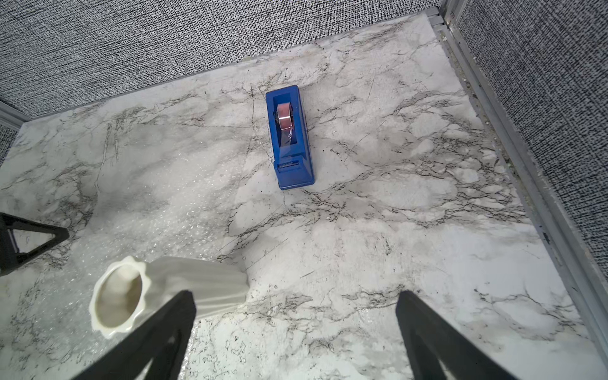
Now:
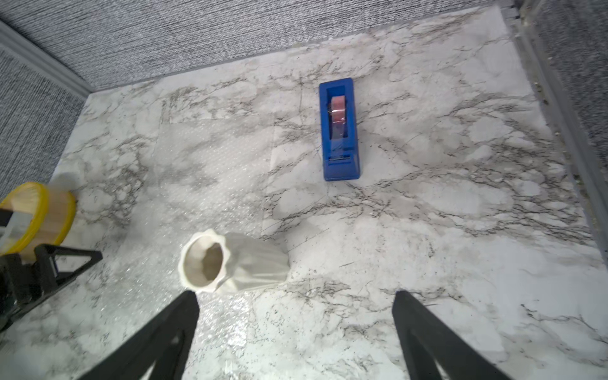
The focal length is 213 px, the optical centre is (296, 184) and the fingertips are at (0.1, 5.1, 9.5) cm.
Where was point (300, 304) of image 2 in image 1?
[262, 325]
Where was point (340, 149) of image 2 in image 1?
[289, 156]
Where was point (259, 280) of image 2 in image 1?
[210, 306]
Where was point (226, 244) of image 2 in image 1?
[146, 272]
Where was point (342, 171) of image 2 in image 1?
[295, 177]
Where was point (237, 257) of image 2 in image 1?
[163, 284]
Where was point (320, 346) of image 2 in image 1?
[285, 369]
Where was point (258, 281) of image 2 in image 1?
[209, 307]
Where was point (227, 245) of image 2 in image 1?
[148, 273]
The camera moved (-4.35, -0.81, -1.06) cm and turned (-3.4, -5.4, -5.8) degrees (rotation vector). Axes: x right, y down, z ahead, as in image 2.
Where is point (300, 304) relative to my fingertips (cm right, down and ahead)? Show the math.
In image 1: (262, 325)
Lens distortion: small
With the camera's turn undone = (262, 325) rotated by (3.4, 5.4, 5.8) degrees = (270, 303)
Parallax in x = 270 - 300 = -30 px
Pixels from centre = 270 - 296 = -26 px
Depth = (focal length × move right - pixels from centre × move ahead) / parallax = (213 × (-4.35) - (-26) × (-1.06)) / (-30) = (-926.55 - 27.56) / (-30) = -954.11 / (-30) = 31.8 cm
Right of the camera ≈ 0.6 cm
Down from the camera ≈ 16.7 cm
Offset = (right, down, depth) - fingertips = (0.6, 16.7, 31.8) - (0.1, 5.1, 9.5) = (0.5, 11.6, 22.3) cm
If I closed now, would that point be between the fingertips? no
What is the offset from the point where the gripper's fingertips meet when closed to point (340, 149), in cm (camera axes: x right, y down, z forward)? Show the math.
In image 1: (289, 156)
Lens distortion: small
With the camera's turn undone = (289, 156) rotated by (3.4, 5.4, 5.8) degrees = (313, 143)
Parallax in x = 313 - 340 = -27 px
Pixels from centre = 313 - 296 = 17 px
Depth = (focal length × move right - pixels from centre × move ahead) / parallax = (213 × (-4.35) - 17 × (-1.06)) / (-27) = (-926.55 - (-18.02)) / (-27) = -908.53 / (-27) = 33.6 cm
Right of the camera ≈ 7.0 cm
Down from the camera ≈ -5.2 cm
Offset = (right, down, depth) - fingertips = (7.0, -5.2, 33.6) - (0.1, 5.1, 9.5) = (6.9, -10.3, 24.1) cm
If I closed now, would that point be between the fingertips? no
